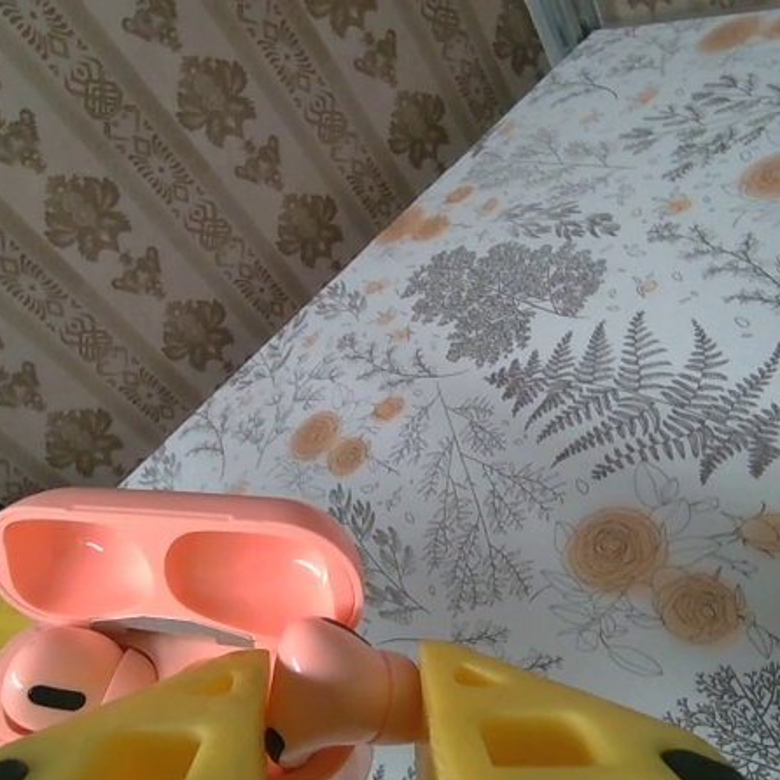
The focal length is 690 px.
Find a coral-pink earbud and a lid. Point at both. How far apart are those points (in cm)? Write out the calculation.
Coral-pink earbud: at (72, 668), depth ≈ 9.7 cm
Lid: at (224, 567), depth ≈ 10.0 cm
Gap in the image plane ≈ 2.5 cm
Depth gap = 10.0 − 9.7 = 0.3 cm
Straight-line distance = √(gap in the image plane² + depth gap²) = √(2.5² + 0.3²) = 2.5 cm
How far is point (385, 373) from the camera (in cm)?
45.3
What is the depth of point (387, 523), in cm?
36.7
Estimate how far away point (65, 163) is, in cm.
52.6
